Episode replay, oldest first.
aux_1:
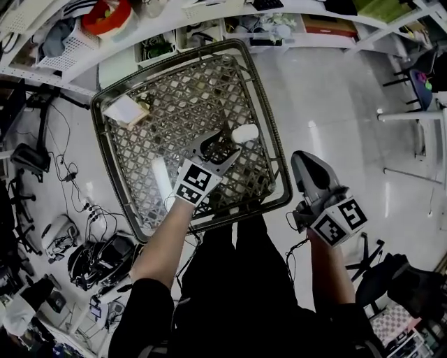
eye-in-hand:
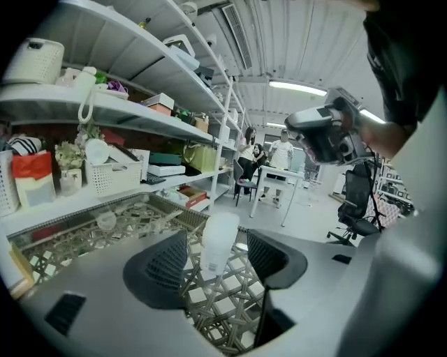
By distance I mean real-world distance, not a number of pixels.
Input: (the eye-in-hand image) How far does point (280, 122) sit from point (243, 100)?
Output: about 1.86 m
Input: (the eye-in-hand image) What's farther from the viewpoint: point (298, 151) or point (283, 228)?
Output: point (298, 151)
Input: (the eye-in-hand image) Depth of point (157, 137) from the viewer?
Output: about 1.10 m
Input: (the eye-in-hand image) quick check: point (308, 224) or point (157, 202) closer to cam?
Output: point (157, 202)
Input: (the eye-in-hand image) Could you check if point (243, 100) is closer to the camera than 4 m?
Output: yes
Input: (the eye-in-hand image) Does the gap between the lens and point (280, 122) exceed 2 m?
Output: yes
